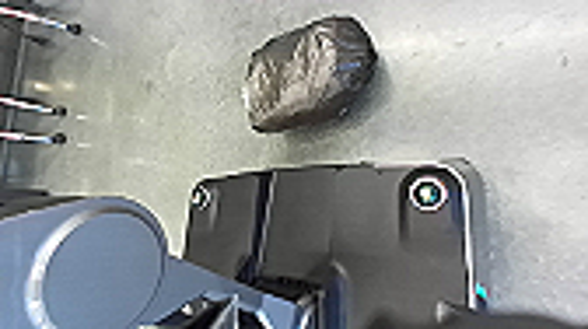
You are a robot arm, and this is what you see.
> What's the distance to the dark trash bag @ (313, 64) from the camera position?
75.8 cm
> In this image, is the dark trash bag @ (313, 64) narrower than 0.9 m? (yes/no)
yes
